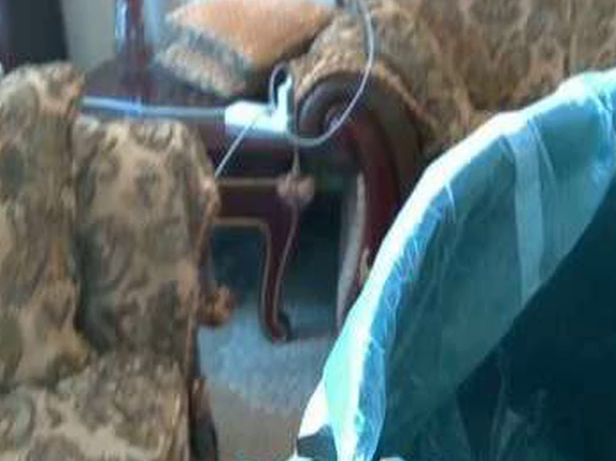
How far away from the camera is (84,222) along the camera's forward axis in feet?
3.101

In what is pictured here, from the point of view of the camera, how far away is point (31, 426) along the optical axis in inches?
31.12

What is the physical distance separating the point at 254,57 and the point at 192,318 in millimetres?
871

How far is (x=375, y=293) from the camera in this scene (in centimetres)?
16.5

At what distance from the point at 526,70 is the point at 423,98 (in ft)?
1.785

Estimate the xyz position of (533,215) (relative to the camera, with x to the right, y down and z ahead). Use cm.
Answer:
(7.5, -0.4, 19.2)

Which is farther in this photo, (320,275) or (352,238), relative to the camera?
(320,275)

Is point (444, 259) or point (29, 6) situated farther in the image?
point (29, 6)

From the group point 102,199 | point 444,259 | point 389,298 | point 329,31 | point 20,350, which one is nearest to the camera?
point 389,298

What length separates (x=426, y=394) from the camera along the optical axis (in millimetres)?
196

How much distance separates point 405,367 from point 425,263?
2.9 cm

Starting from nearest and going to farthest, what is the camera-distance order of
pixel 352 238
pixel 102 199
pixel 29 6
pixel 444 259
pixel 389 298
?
pixel 389 298
pixel 444 259
pixel 102 199
pixel 352 238
pixel 29 6

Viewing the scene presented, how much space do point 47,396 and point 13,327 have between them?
0.095m

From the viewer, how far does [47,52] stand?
2102 millimetres

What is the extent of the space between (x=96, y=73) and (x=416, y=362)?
7.258ft

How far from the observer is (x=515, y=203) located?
0.620 ft

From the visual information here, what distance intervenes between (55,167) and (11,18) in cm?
128.5

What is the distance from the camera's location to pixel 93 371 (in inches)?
34.90

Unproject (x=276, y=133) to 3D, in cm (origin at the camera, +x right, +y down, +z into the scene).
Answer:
(-8.5, -19.0, 151.0)

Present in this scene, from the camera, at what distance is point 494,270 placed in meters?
0.194

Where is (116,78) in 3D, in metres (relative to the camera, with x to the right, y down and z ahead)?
(-0.684, -0.406, 2.054)

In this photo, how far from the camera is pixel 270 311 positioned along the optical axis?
1662mm

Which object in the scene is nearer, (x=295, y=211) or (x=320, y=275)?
(x=295, y=211)
